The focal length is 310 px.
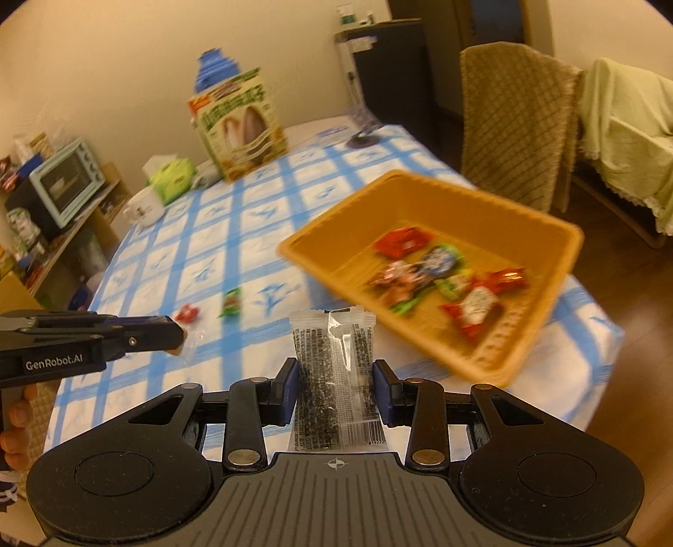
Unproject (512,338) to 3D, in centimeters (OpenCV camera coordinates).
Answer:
(16.6, 4.4, 25.9)

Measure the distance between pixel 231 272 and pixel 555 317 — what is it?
43.2cm

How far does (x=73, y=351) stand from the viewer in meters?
0.109

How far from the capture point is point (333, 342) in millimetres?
143

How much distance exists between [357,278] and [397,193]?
140 millimetres

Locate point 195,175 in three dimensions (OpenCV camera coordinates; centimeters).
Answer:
(-40.8, -33.7, 81.1)

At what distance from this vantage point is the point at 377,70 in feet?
3.037

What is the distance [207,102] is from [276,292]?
0.512m

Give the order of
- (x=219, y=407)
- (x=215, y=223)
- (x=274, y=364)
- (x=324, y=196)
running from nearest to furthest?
(x=219, y=407), (x=274, y=364), (x=324, y=196), (x=215, y=223)

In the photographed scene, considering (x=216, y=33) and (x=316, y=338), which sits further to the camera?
(x=216, y=33)

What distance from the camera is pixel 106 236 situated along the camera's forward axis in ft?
3.752

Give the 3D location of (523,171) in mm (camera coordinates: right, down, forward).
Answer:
(543, -345, 746)

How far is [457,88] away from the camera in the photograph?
91.39 inches

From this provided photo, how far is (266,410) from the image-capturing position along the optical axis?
0.292 feet

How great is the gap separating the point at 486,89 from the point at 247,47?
3.213ft

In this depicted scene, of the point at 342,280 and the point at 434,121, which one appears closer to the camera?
the point at 342,280

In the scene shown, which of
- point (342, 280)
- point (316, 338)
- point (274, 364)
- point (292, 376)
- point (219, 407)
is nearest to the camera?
point (219, 407)

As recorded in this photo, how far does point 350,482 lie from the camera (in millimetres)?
51

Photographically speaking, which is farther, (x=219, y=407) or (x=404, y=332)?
(x=404, y=332)

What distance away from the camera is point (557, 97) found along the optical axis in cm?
50.8

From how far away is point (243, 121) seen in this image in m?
0.655

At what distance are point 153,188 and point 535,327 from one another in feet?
2.751

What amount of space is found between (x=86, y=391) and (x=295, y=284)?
0.380 metres
